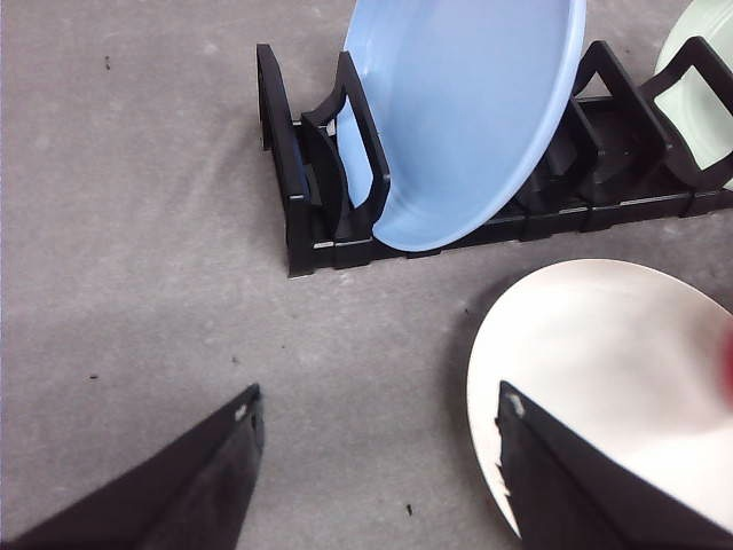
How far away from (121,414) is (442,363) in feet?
0.591

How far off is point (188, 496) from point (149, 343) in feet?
0.781

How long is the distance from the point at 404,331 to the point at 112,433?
16.9cm

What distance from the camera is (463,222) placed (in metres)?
0.262

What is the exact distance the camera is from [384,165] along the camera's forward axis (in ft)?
0.946

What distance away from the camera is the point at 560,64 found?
217 mm

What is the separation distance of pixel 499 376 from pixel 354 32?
0.243 meters

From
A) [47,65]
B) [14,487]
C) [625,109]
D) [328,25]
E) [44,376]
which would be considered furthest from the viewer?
[328,25]

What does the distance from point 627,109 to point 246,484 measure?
1.190ft

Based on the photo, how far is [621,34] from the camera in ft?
1.680

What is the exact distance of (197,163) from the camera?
366 millimetres

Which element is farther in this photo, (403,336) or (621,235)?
(621,235)

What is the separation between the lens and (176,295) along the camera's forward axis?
314 mm

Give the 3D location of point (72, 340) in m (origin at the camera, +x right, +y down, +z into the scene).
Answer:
(-0.171, 0.037, 0.291)

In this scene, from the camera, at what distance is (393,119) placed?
35.4 centimetres

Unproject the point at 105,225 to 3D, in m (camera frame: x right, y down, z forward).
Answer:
(-0.174, -0.031, 0.331)

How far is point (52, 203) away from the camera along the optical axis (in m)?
0.332

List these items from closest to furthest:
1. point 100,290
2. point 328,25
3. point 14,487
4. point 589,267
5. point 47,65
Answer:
point 14,487 → point 100,290 → point 589,267 → point 47,65 → point 328,25

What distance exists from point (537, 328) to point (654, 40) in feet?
1.202

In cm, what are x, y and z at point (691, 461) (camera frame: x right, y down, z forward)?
(18.0, 10.9, 30.4)

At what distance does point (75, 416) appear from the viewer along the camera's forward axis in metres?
0.271

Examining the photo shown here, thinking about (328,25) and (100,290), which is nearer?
(100,290)
